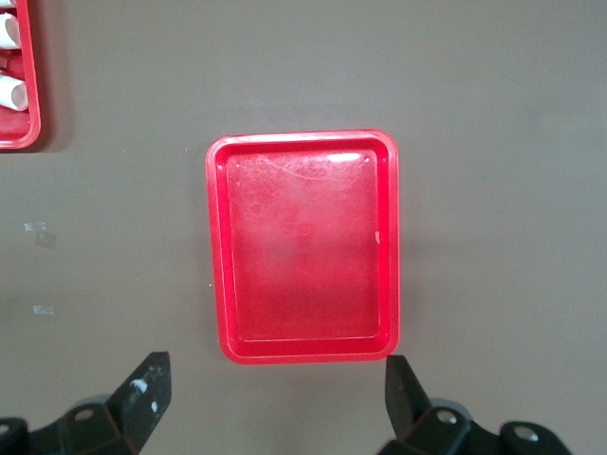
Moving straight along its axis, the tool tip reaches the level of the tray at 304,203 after 38.3 cm.
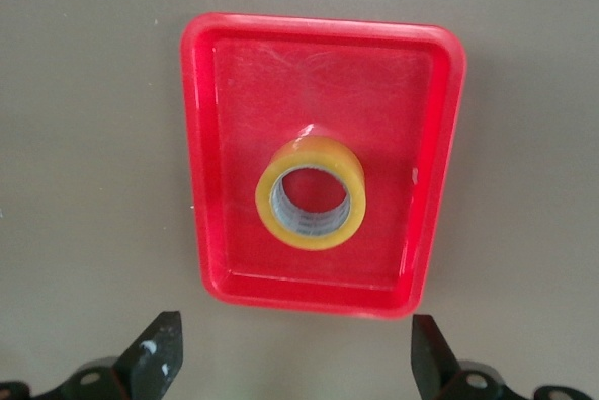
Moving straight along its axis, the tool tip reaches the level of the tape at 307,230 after 25.9 cm.
